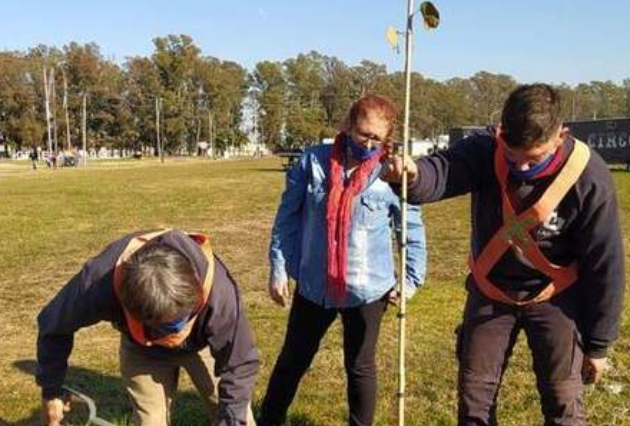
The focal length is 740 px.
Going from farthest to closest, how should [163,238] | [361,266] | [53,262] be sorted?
[53,262] → [361,266] → [163,238]

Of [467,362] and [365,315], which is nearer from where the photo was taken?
[467,362]

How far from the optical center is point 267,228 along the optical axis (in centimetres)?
1617

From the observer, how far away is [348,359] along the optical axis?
13.2 feet

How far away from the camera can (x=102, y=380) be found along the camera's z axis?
563 centimetres

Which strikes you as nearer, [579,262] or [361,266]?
[579,262]

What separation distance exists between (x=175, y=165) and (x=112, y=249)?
225ft

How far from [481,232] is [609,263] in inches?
22.3

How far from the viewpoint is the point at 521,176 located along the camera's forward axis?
301cm

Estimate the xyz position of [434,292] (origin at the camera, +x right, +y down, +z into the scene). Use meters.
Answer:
(1.46, 0.97, 8.96)

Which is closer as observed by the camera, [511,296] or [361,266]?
[511,296]

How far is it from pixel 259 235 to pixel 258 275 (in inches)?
178

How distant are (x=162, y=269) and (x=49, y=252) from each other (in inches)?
429

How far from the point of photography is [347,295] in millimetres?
3816

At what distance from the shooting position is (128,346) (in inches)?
128

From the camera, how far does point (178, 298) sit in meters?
2.51

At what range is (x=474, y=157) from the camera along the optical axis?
3207 mm

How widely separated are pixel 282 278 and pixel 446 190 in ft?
4.12

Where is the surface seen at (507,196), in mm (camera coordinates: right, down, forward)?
(802, -67, 3074)

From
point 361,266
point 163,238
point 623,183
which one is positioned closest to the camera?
point 163,238

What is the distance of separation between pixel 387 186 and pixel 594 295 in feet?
3.96

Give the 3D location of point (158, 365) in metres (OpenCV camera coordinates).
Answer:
(-0.69, 0.67, 3.21)

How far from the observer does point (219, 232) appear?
610 inches
